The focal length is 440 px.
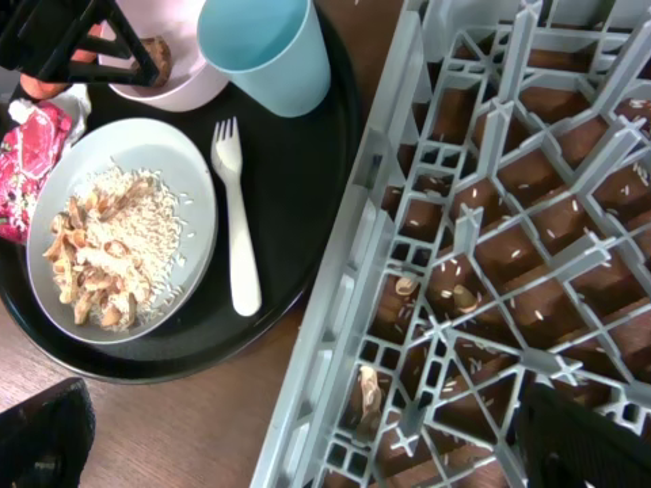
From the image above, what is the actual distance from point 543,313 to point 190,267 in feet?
0.806

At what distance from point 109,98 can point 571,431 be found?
0.440 meters

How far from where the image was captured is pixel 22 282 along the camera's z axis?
0.381 metres

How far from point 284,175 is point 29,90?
0.900 feet

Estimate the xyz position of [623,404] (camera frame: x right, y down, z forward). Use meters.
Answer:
(0.156, 0.085, 0.239)

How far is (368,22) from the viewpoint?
346 mm

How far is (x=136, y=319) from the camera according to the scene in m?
0.343

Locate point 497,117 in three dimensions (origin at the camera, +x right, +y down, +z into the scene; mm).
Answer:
(81, -60, 214)

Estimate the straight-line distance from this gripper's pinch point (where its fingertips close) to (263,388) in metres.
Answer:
0.225

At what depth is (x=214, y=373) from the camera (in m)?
0.318

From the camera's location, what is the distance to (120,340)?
12.83 inches

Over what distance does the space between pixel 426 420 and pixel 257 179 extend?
206mm

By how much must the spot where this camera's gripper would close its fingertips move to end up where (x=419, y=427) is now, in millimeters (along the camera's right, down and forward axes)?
(58, 68, 154)

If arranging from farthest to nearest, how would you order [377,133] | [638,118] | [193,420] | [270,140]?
[270,140], [193,420], [638,118], [377,133]

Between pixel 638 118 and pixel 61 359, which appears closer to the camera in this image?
pixel 638 118

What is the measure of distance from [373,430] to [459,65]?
24.8 cm

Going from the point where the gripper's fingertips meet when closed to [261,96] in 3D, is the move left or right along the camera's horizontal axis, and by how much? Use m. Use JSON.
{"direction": "left", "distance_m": 0.038}

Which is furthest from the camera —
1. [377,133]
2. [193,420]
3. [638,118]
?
[193,420]

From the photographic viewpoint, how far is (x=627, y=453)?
6.7 centimetres

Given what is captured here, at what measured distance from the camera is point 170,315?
1.065ft

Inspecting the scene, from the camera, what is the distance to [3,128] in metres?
0.428

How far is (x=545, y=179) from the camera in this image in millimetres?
287

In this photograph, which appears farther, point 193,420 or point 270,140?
point 270,140

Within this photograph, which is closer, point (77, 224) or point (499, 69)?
point (499, 69)

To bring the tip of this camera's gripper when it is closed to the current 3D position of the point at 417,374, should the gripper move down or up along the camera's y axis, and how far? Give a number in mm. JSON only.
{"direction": "down", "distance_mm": 47}

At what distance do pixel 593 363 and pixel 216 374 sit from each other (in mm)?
240

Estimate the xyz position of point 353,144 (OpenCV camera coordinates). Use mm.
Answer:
(20, -72, 320)
